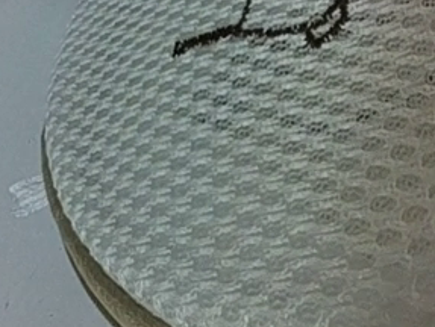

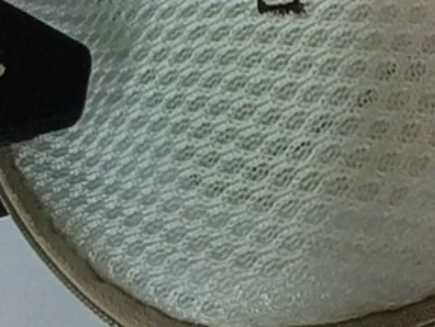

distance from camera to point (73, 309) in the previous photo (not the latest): 26 cm
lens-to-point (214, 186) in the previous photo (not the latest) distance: 8 cm
